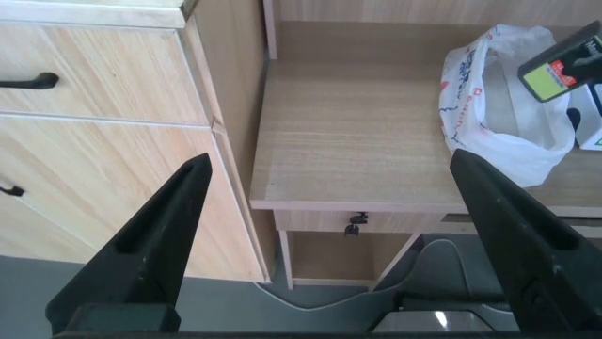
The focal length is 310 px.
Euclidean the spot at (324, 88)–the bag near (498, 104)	31 centimeters.
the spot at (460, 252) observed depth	110 centimeters.
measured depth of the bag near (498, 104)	55 centimeters.
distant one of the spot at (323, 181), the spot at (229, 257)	The spot at (229, 257).
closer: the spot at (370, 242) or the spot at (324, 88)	The spot at (324, 88).
